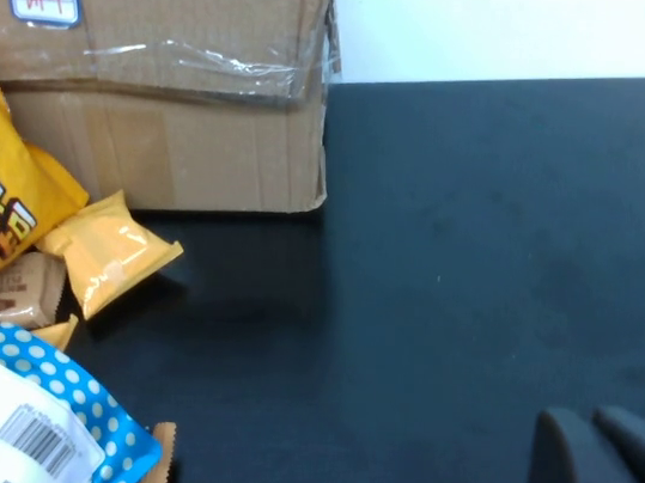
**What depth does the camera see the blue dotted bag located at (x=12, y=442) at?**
approx. 0.293 m

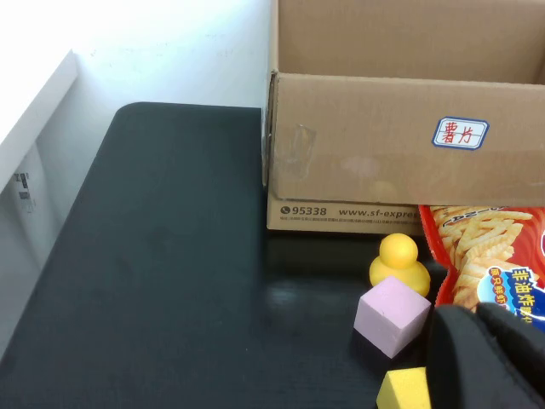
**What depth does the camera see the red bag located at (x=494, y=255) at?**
approx. 0.350 m

